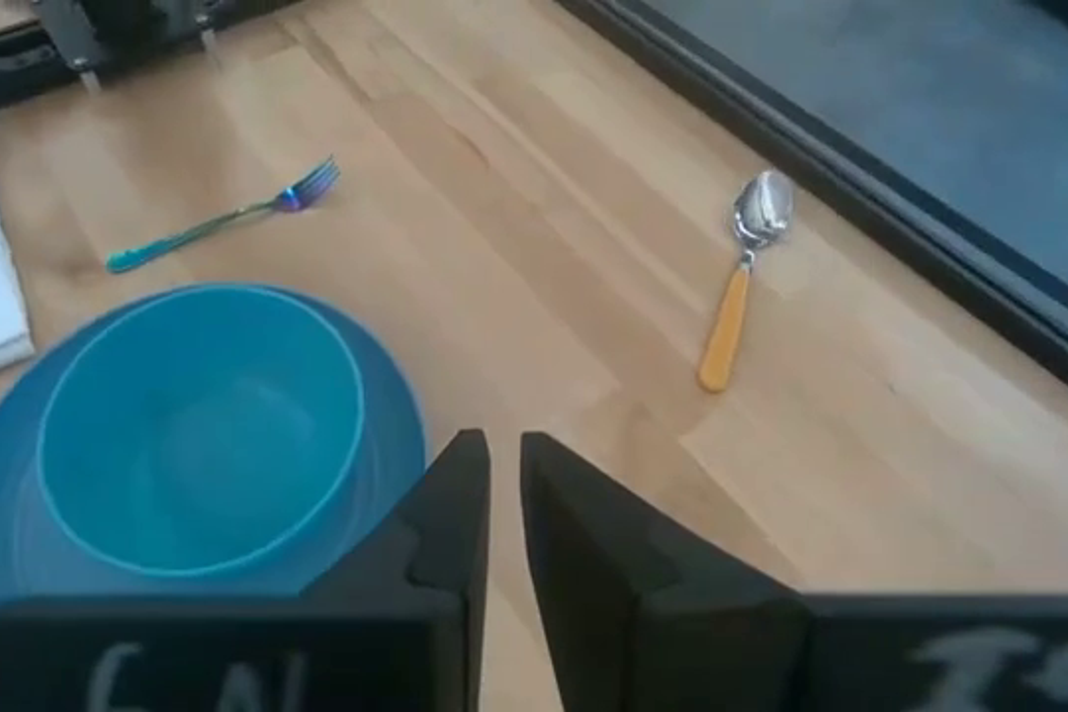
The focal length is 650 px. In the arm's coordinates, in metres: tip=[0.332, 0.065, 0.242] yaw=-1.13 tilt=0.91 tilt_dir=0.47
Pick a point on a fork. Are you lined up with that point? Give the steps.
Fork: at (220, 214)
Spot straight below the gripper: (495, 659)
Error right in the image ≈ -0.198 m
Error up in the image ≈ 0.298 m
Image right, in the arm's axes = (cos(yaw), sin(yaw)) = (cos(-1.13), sin(-1.13)) = (0.427, -0.904)
Image up, in the arm's axes = (-sin(yaw), cos(yaw)) = (0.904, 0.427)
Move = error right × image right + error up × image up = -0.198 × (0.427, -0.904) + 0.298 × (0.904, 0.427) = (0.185, 0.306) m
Goal = tip + move = (0.332, 0.065) + (0.185, 0.306) = (0.517, 0.371) m
Length of the move = √(0.185² + 0.306²) = 0.358 m
Lined up (within 0.02 m)? 0.358 ≥ 0.02, so no
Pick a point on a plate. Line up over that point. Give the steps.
Plate: at (388, 428)
Spot straight below the gripper: (495, 659)
Error right in the image ≈ -0.060 m
Error up in the image ≈ 0.120 m
Image right, in the arm's axes = (cos(yaw), sin(yaw)) = (cos(-1.13), sin(-1.13)) = (0.427, -0.904)
Image up, in the arm's axes = (-sin(yaw), cos(yaw)) = (0.904, 0.427)
Move = error right × image right + error up × image up = -0.060 × (0.427, -0.904) + 0.120 × (0.904, 0.427) = (0.083, 0.105) m
Goal = tip + move = (0.332, 0.065) + (0.083, 0.105) = (0.415, 0.170) m
Length of the move = √(0.083² + 0.105²) = 0.134 m
Lined up to begin with (within 0.02 m)? 0.134 ≥ 0.02, so no
